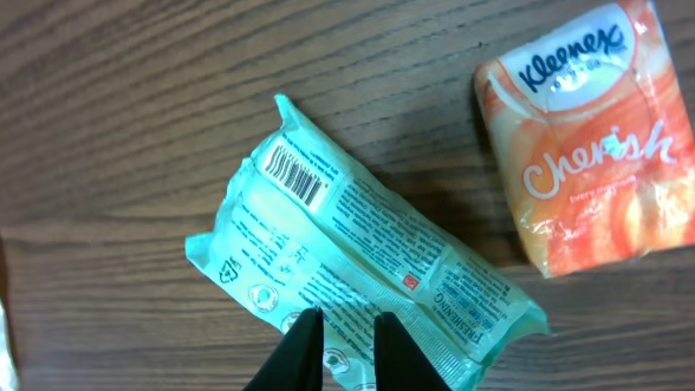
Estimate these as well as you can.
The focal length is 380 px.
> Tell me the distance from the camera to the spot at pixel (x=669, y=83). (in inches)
Approx. 4.2 in.
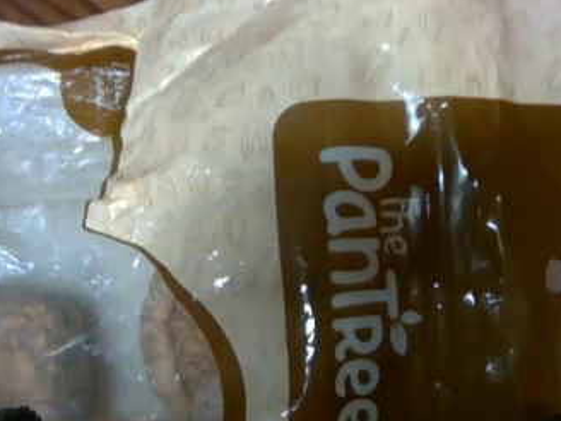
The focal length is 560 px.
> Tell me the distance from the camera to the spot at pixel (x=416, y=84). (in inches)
Approx. 4.1 in.
